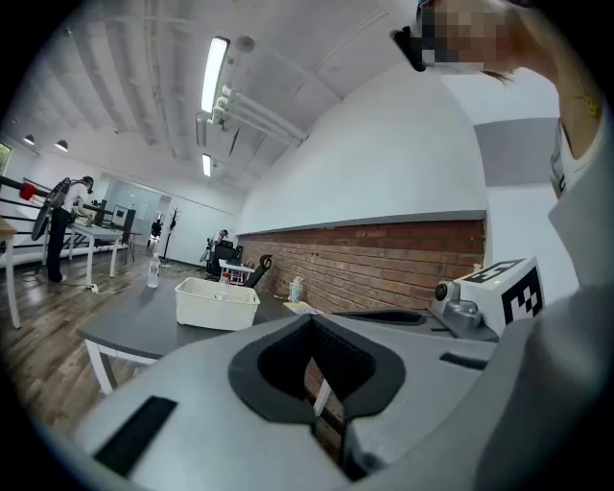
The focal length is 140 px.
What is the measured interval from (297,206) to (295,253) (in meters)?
0.50

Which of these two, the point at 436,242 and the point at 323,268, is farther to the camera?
the point at 323,268

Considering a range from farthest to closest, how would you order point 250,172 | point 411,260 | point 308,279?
point 250,172
point 308,279
point 411,260

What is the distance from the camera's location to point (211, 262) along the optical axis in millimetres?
3031

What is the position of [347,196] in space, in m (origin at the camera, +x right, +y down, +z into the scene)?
(0.268, -0.321, 0.934)

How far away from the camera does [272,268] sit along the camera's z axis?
1908 mm

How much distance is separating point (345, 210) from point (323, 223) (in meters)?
0.23

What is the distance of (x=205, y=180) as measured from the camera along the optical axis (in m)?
4.31

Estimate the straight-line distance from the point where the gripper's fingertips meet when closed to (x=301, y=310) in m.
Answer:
1.00

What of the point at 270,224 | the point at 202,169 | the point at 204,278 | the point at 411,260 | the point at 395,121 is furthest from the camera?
the point at 202,169

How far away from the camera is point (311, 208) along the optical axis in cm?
125.4

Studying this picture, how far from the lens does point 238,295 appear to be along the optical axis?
75.8 centimetres

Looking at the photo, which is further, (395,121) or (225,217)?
(225,217)

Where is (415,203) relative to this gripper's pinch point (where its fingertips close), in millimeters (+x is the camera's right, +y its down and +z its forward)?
(486, -236, 455)

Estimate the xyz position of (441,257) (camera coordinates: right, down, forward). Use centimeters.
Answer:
(61.3, 6.4, 52.5)

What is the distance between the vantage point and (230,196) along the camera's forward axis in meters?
4.86

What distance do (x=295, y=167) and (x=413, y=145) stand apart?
1.55m

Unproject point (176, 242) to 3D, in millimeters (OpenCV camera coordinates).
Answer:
(-4384, -48, 3851)

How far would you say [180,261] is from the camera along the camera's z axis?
3.94 meters

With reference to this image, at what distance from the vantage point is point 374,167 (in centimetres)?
79.9

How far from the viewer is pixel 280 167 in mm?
2433

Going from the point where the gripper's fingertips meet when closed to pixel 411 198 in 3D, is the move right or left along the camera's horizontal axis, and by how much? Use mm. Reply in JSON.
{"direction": "right", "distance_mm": 479}

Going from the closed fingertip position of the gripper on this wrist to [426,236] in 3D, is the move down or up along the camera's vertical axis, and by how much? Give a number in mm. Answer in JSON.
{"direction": "up", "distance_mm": 89}

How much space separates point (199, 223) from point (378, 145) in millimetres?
5463

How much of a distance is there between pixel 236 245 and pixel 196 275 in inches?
74.20

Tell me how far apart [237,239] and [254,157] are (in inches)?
118.75

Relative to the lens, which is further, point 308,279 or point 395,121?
point 308,279
